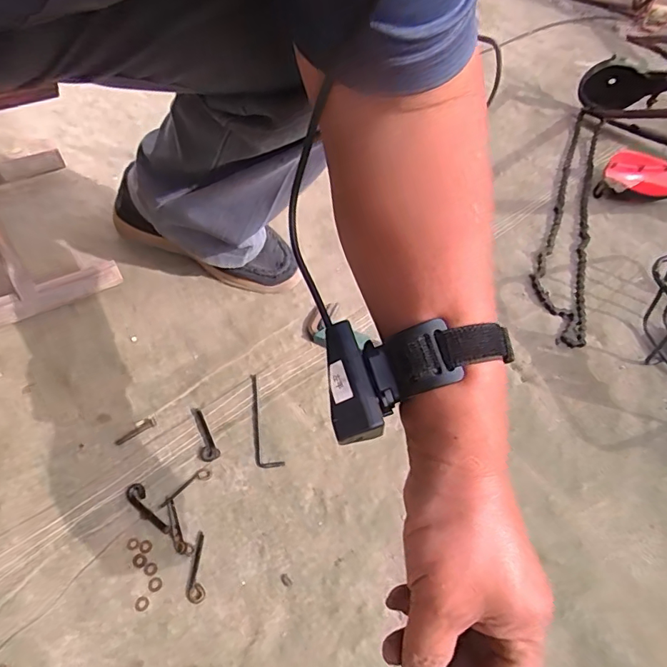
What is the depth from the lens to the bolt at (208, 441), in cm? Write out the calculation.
Edge pixels: (191, 408), (215, 460)
True size across the line of sight ≈ 6.2 cm
Size in the image = √((215 - 191)² + (460 - 408)²) = 57 px
Focal length ≈ 490 px
Distance = focal length × true size / size in the image = 490 × 6.2 / 57 = 53.3 cm
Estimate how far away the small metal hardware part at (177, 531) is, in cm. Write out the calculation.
Edge pixels: (167, 501), (190, 555)
True size across the line of sight ≈ 5.9 cm
Size in the image = √((190 - 167)² + (555 - 501)²) = 59 px
Distance = focal length × true size / size in the image = 490 × 5.9 / 59 = 49.0 cm
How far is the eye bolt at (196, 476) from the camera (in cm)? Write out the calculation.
Edge pixels: (158, 506), (211, 471)
True size across the line of sight ≈ 6.6 cm
Size in the image = √((211 - 158)² + (506 - 471)²) = 64 px
Distance = focal length × true size / size in the image = 490 × 6.6 / 64 = 50.5 cm
